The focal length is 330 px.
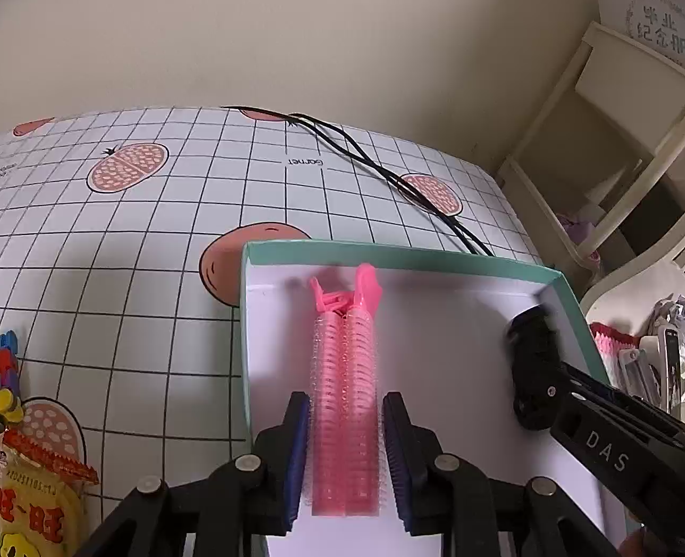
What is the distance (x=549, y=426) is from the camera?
0.462 ft

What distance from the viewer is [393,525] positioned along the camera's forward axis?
110mm

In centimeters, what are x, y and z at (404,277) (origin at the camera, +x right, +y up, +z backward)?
(3.6, 0.1, -18.7)

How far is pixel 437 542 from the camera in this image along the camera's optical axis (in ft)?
0.353

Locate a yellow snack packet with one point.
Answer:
(36,528)

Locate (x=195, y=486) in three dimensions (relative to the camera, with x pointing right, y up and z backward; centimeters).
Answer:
(-3.8, -5.2, -6.5)

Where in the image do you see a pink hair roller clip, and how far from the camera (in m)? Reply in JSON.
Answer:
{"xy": [344, 336], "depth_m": 0.132}

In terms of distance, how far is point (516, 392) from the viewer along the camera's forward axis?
0.166 m

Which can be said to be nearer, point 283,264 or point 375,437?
point 375,437

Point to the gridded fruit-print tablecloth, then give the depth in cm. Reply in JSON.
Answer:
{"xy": [132, 272], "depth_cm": 15.2}

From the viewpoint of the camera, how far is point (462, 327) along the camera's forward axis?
188mm

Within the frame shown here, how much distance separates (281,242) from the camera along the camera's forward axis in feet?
0.492

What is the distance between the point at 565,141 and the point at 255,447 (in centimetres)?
55.5

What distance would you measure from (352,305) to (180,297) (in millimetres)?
88

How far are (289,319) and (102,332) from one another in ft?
0.319

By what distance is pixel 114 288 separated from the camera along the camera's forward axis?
143 mm

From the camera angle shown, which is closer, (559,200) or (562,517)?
(562,517)

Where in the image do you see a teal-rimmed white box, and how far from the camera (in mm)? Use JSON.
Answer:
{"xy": [398, 259], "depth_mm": 177}

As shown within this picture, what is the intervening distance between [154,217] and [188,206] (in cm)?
2.3

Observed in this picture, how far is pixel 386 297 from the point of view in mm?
183

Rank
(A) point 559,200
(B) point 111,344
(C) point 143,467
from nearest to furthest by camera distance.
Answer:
(C) point 143,467, (B) point 111,344, (A) point 559,200
